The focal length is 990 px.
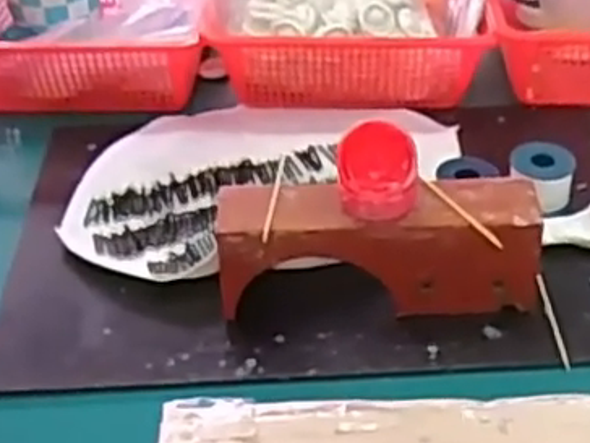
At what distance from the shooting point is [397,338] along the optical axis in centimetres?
41.8

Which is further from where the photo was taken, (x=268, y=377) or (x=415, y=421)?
(x=268, y=377)

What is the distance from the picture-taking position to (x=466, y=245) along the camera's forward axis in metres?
0.404

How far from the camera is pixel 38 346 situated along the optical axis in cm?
41.7

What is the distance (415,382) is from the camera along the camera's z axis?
1.298 ft

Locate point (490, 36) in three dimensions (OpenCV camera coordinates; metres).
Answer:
(0.104, -0.098, 0.525)

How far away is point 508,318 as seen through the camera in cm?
42.4

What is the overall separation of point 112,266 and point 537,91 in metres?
0.257

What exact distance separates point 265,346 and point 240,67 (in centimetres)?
18.6

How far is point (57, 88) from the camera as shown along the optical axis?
22.26 inches

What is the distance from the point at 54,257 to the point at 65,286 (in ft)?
0.069

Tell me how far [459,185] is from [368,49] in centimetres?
14.1

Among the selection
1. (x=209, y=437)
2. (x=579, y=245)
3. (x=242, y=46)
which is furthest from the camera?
(x=242, y=46)

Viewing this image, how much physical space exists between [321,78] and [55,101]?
15.5 centimetres

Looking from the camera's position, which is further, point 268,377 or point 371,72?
point 371,72

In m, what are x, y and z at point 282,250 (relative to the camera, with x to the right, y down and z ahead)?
(-0.005, 0.012, 0.405)

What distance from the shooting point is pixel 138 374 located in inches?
15.99

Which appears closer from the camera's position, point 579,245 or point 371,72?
point 579,245

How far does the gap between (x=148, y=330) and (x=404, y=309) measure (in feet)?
0.358

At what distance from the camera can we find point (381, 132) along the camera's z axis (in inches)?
15.83

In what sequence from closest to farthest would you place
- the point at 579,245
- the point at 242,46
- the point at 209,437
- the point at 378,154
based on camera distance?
the point at 209,437 → the point at 378,154 → the point at 579,245 → the point at 242,46

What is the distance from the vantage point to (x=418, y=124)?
53.6 centimetres

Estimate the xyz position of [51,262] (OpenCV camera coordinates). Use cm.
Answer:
(-11.1, 1.8, 45.7)
